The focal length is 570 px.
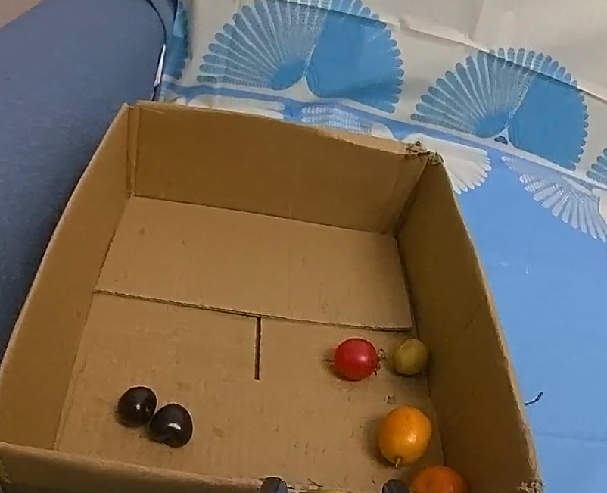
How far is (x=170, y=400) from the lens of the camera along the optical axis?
1.184 ft

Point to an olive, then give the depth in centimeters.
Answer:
(409, 356), 41.0 centimeters

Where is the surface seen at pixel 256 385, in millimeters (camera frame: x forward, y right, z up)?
(387, -33, -97)

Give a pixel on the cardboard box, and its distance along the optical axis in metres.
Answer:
(233,305), 0.441 metres

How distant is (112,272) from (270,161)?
0.550ft

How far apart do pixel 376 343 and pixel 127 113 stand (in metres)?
0.282

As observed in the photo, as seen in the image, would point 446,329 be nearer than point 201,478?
No

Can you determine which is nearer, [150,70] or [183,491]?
[183,491]

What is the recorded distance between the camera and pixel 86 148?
451mm

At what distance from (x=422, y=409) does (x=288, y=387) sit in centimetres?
10.0

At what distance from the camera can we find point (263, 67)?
2.376 ft

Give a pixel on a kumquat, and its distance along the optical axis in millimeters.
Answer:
(405, 435), 339 millimeters

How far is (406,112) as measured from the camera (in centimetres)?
75.4

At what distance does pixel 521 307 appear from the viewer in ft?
1.801

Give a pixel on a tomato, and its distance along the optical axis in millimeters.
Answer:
(356,358), 397 millimeters

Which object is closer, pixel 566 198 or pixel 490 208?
pixel 490 208

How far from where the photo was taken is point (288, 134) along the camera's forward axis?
48.6 cm

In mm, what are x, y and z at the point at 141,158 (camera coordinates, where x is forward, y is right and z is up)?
(492, -145, 83)

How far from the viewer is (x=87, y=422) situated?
1.092ft

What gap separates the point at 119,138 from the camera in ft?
1.468

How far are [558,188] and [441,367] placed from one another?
47.2cm
